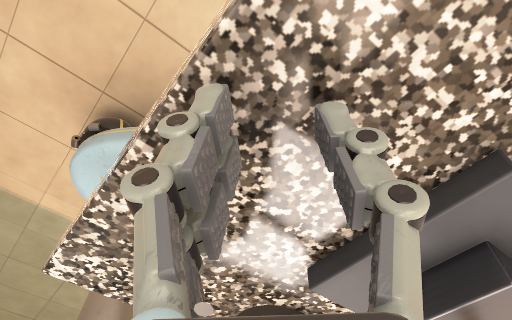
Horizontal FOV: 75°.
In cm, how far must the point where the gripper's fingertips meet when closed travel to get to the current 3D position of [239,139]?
3.5

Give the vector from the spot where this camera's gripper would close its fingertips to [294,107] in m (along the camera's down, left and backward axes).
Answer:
(-0.015, -0.010, -0.018)

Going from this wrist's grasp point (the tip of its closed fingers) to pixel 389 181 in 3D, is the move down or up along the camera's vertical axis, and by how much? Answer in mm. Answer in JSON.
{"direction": "down", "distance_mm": 18}

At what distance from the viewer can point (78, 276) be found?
0.261m

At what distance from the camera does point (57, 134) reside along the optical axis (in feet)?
4.016

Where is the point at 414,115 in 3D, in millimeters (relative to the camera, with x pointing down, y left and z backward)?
(-22, -78, -165)

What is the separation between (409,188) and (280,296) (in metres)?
0.204

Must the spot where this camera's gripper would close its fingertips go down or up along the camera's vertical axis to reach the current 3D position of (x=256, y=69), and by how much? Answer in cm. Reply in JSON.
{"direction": "up", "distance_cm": 3.0}

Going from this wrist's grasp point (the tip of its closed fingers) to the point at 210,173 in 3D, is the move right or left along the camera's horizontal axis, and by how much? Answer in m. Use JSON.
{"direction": "left", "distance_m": 0.024}

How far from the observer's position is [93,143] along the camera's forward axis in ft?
3.098

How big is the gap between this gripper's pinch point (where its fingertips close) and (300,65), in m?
0.034

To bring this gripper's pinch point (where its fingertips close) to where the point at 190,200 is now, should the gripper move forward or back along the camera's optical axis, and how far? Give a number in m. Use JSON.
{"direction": "back", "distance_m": 0.041}

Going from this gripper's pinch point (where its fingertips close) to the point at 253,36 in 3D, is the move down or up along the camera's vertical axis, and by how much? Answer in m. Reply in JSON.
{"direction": "up", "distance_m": 0.042}

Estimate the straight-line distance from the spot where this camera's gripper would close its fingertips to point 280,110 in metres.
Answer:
0.024

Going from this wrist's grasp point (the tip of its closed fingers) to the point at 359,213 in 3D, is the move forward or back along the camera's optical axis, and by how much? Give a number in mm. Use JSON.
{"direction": "back", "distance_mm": 39}

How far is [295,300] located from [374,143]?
0.657ft

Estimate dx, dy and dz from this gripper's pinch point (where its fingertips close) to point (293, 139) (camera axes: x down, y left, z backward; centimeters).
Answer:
(0.0, -1.1, -3.0)

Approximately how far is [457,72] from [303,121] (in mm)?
72

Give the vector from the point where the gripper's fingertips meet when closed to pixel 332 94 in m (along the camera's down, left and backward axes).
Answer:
(-0.020, -0.028, -0.014)

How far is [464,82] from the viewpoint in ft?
0.504
